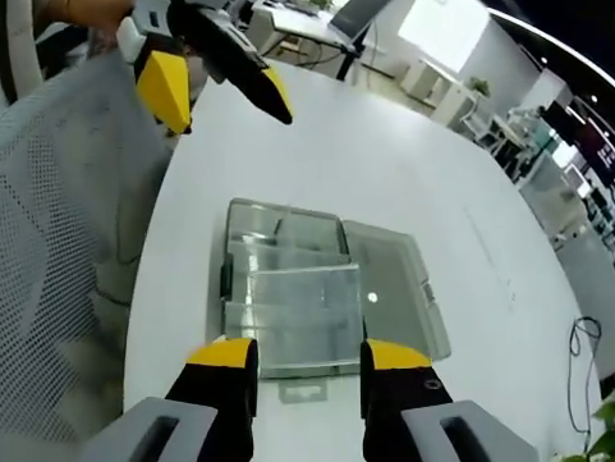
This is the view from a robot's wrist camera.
Camera-to-point (466, 219) range? I need it in cm. Number only.
Answer:
50.4
Point (448, 73) vs point (257, 159): is the first one nearer the camera? (Y/N)
Answer:
N
Which of point (184, 257) and point (124, 40) is at the greater distance from the camera?
Answer:
point (184, 257)
